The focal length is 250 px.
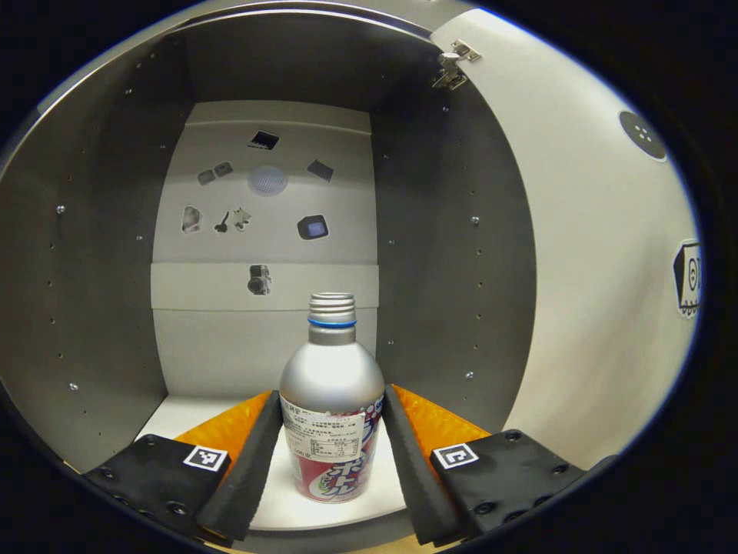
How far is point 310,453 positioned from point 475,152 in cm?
30.5

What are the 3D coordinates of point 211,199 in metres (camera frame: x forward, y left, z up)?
(0.309, 0.241, 0.141)

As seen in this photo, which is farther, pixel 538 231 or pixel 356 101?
pixel 356 101

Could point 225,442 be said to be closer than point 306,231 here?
Yes

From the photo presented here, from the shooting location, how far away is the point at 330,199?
0.395 metres

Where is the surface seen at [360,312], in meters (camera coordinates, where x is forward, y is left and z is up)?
(0.400, 0.014, -0.067)

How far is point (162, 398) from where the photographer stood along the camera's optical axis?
226 mm

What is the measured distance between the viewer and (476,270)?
217 millimetres

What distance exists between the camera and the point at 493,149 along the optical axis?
0.582ft

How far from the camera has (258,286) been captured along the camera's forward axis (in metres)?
0.332

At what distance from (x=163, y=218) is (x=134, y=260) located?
10.7cm

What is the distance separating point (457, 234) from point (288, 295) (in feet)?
0.829

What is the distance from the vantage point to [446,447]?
0.075 meters

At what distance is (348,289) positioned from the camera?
0.389 m

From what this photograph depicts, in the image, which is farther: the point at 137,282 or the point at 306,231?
the point at 306,231

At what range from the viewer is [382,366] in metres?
0.382

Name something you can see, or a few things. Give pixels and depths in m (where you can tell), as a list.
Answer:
- bottle (330,408): 0.099 m
- door (578,254)
- cabinet (71,254)

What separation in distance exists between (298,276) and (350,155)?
0.276 metres
